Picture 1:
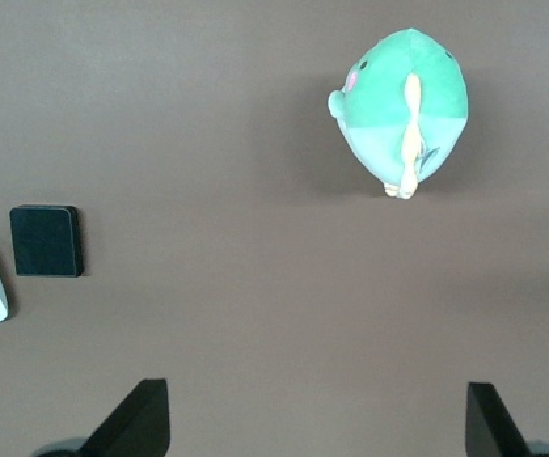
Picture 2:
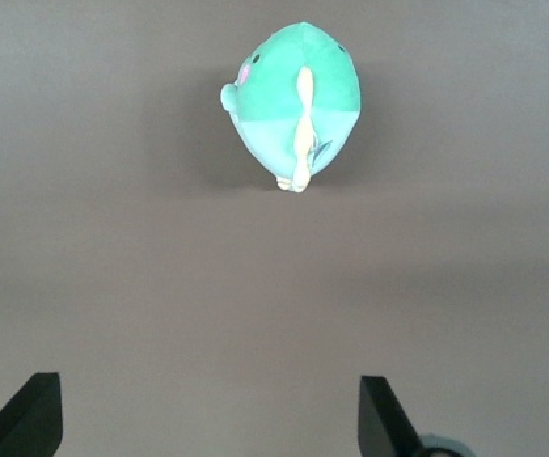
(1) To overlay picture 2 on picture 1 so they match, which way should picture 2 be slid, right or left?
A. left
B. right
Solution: B.
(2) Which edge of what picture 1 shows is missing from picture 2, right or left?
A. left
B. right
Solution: A.
